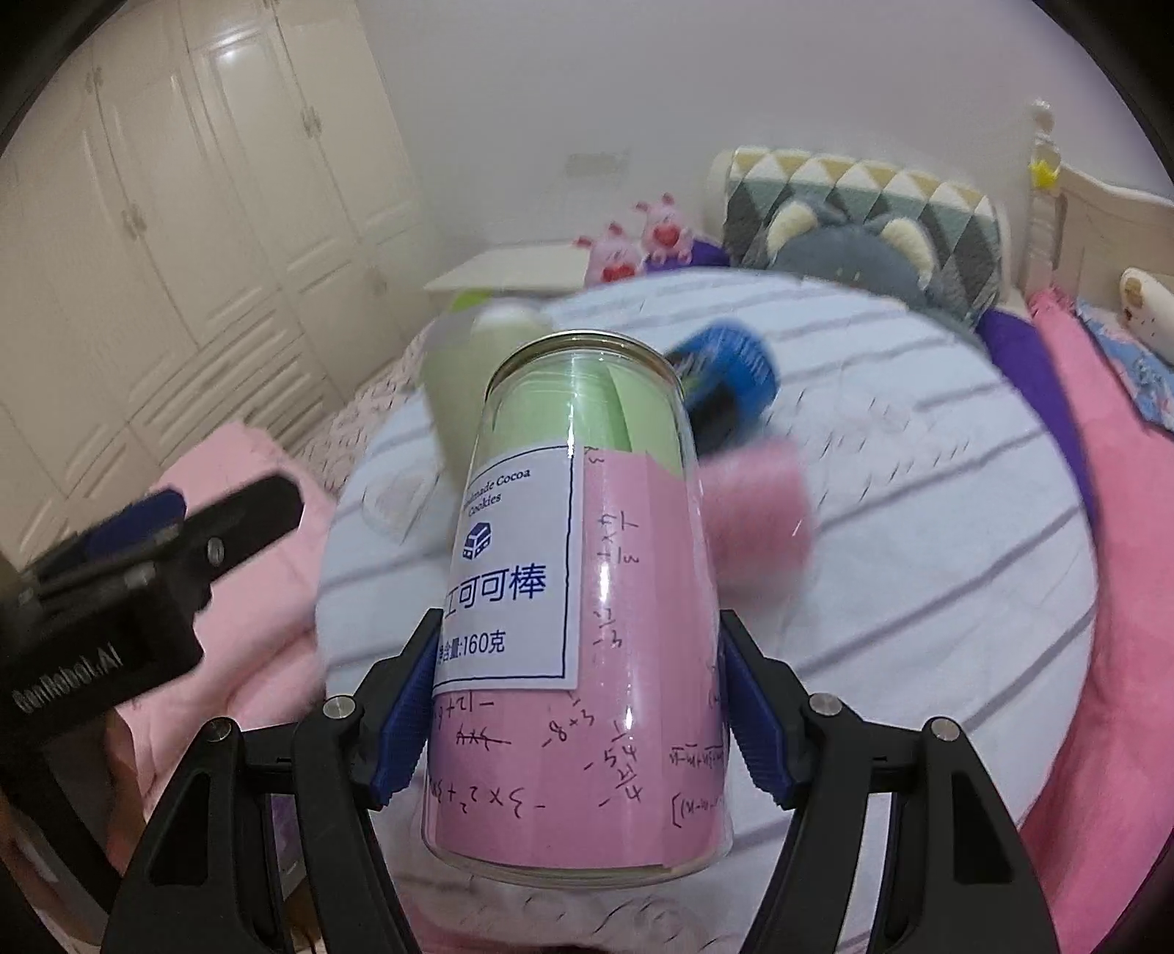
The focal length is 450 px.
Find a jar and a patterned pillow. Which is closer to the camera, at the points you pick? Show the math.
Jar: at (580, 740), depth ≈ 6.6 cm
Patterned pillow: at (841, 190), depth ≈ 67.0 cm
Comparison: 6.6 < 67.0
Closer to the camera: jar
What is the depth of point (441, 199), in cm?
156.0
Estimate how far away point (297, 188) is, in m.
1.150
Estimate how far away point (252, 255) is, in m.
1.140
